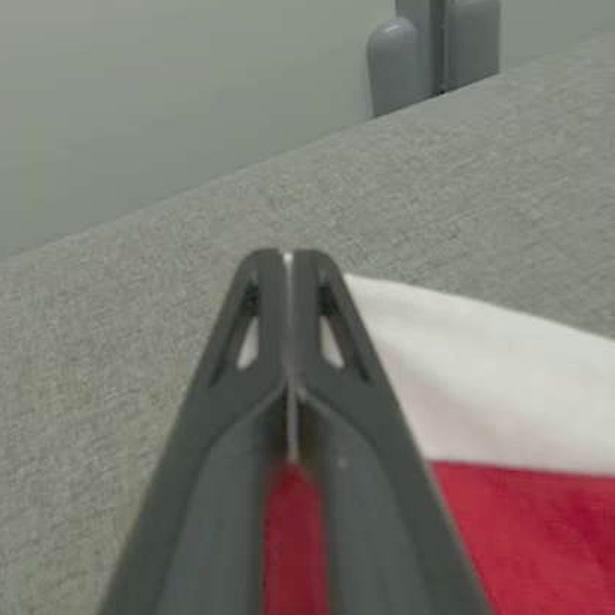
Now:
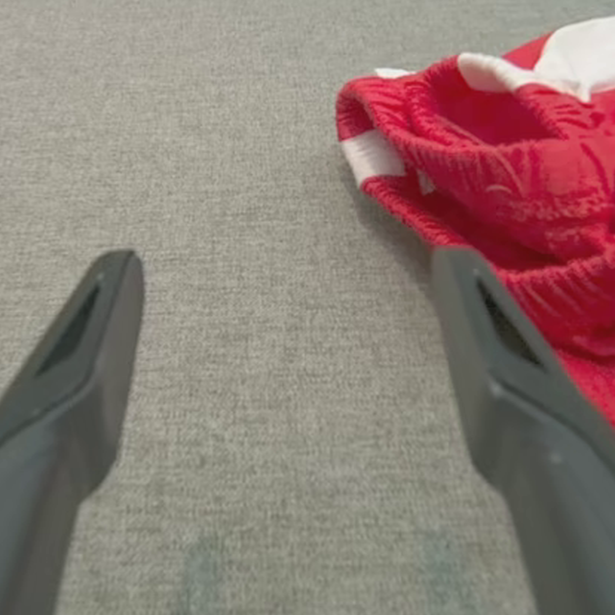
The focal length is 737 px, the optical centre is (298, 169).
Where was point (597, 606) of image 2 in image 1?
on the gripper
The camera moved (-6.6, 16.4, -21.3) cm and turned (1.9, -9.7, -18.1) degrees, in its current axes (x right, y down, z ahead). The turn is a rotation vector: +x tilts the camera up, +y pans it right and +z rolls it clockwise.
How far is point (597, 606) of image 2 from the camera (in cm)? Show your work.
Match in image 1: it moves with the camera, so can't triangulate
Depth by eye: about 5.7 cm
